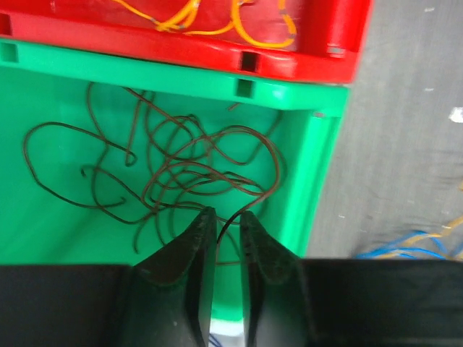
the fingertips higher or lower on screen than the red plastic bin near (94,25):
Lower
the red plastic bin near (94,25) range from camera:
10.9 cm
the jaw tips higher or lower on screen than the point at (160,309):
Higher
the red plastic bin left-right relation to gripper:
Left
